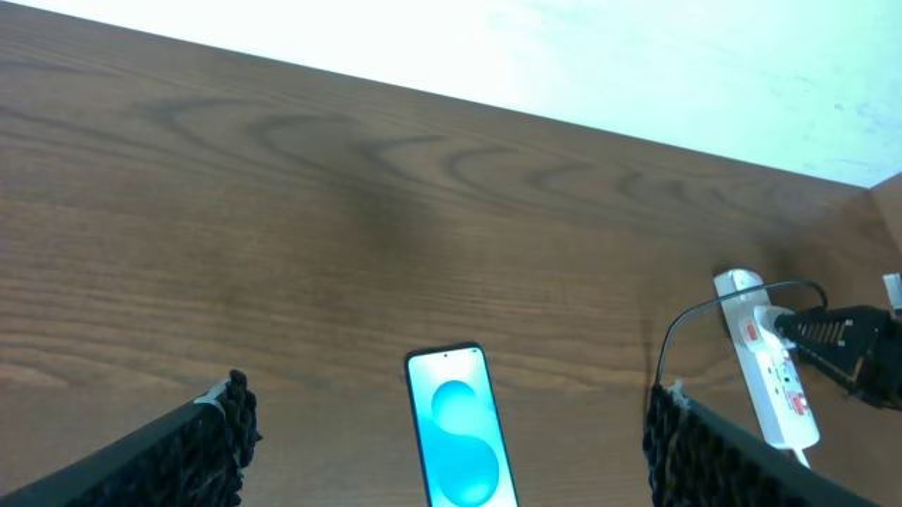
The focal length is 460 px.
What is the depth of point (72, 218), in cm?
36.9
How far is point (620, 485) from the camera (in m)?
0.43
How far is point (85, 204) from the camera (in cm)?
37.6
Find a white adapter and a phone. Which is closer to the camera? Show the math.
White adapter: pixel (787, 423), depth ≈ 49.3 cm
Phone: pixel (465, 464), depth ≈ 38.3 cm
Depths: 38.3 < 49.3
Closer to the camera: phone
